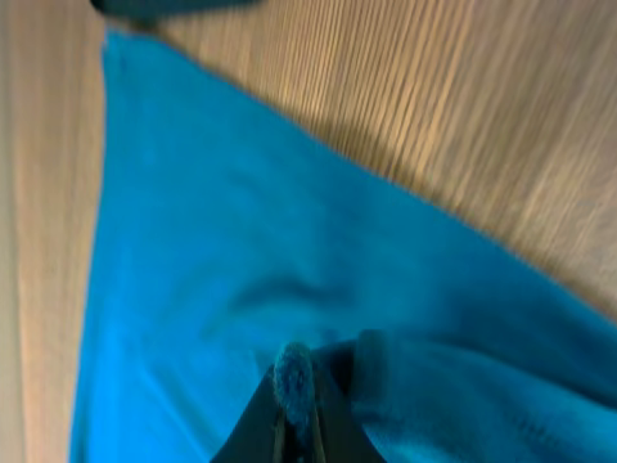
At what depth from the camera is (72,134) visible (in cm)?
30.9

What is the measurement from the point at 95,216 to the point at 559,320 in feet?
0.97

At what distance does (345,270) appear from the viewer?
0.602 feet

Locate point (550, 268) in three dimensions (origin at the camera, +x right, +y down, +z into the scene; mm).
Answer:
(79, 12, 136)

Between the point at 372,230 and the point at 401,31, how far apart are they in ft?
0.25

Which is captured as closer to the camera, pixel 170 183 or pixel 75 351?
pixel 170 183

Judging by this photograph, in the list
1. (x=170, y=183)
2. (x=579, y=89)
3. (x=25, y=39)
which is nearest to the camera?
(x=579, y=89)

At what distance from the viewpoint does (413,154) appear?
0.521 feet

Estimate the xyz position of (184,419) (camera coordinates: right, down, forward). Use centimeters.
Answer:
(-8.3, 12.6, 27.7)

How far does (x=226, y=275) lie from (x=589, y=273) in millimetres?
166

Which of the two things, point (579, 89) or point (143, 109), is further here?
point (143, 109)

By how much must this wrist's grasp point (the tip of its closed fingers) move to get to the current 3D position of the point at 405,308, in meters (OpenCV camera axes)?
(0.040, -0.004, 0.073)

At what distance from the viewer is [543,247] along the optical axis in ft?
0.45

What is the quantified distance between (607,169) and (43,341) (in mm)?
467

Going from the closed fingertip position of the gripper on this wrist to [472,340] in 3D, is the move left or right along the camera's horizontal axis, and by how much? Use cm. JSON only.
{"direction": "right", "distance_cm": 6.1}

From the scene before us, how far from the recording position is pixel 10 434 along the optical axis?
478 millimetres

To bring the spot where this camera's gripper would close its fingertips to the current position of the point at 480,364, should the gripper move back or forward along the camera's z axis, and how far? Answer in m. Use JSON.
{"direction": "forward", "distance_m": 0.058}

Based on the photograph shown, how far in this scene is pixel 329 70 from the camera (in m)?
0.17

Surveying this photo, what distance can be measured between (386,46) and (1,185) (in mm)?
386

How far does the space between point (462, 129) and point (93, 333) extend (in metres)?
0.32

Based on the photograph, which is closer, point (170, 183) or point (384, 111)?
point (384, 111)

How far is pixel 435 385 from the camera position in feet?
0.54

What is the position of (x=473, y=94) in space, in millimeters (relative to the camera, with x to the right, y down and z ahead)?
(57, -47, 142)

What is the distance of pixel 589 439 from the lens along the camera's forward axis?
135 millimetres

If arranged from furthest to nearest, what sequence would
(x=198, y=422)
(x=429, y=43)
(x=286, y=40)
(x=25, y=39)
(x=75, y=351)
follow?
1. (x=75, y=351)
2. (x=25, y=39)
3. (x=198, y=422)
4. (x=286, y=40)
5. (x=429, y=43)

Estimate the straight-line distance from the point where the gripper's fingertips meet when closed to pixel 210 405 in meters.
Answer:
0.19

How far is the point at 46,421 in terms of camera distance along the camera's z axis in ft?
1.43
